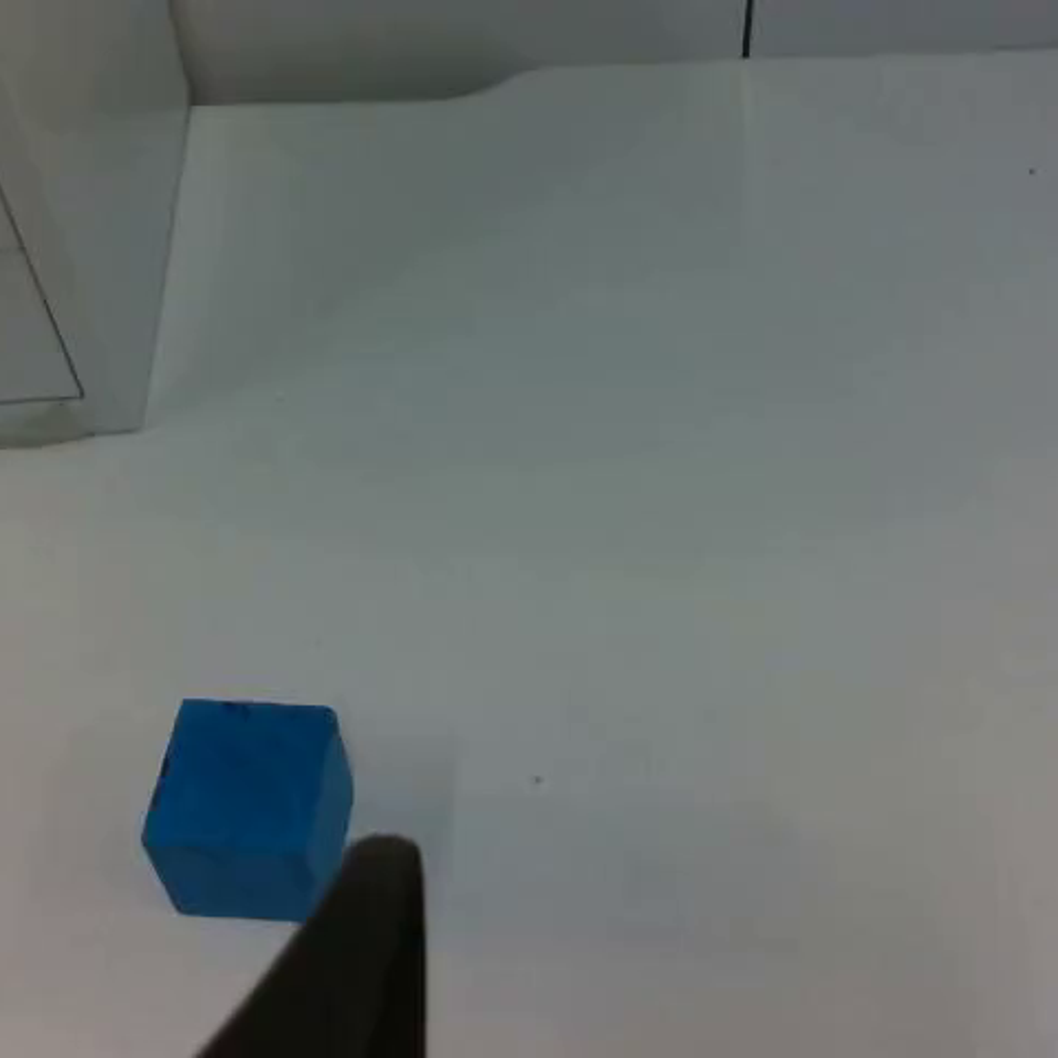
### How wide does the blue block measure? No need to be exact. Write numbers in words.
sixty-three millimetres

